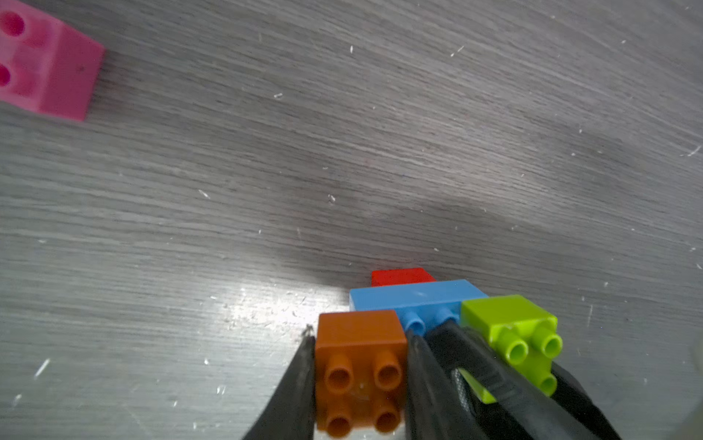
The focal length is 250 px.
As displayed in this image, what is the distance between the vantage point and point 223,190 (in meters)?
0.121

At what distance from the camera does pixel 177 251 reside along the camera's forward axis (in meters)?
0.122

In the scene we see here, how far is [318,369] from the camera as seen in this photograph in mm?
78

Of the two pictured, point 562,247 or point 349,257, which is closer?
point 349,257

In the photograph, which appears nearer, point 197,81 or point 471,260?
point 197,81

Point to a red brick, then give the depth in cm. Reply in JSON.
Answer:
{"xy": [400, 276], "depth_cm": 13.7}

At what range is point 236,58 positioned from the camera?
0.112 metres

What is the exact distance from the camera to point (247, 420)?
143mm

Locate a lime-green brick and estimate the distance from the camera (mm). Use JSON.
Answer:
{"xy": [515, 331], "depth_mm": 90}

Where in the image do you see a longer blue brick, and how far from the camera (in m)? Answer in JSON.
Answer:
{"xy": [415, 299], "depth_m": 0.105}

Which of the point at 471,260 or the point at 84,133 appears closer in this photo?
the point at 84,133

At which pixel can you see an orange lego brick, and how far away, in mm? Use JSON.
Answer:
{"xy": [359, 366], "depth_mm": 78}

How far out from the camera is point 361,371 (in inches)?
3.07

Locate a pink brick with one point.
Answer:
(48,63)

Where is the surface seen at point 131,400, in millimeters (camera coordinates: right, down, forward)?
(-110, 84, 130)

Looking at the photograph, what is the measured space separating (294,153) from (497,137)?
11.7 centimetres

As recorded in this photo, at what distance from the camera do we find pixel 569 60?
0.143m

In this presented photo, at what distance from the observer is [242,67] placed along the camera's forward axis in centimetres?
11.3

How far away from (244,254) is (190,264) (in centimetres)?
2.5

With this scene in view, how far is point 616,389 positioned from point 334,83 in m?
0.305

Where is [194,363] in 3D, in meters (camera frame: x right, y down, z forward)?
(-0.081, 0.069, 0.132)

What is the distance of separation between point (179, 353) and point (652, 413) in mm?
371
